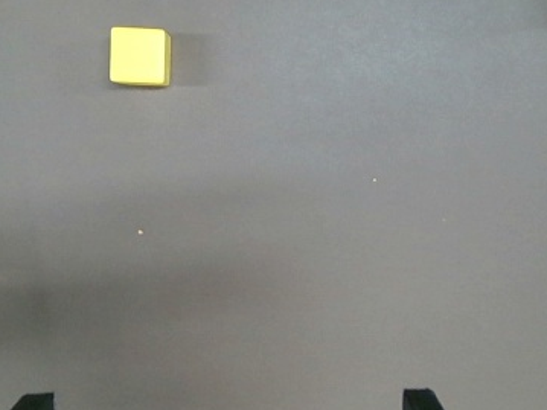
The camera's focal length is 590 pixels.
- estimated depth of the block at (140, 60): 53.6cm
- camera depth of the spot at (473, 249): 60.9cm
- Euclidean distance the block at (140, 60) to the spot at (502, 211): 38.6cm
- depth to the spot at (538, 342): 62.3cm
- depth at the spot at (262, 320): 62.5cm
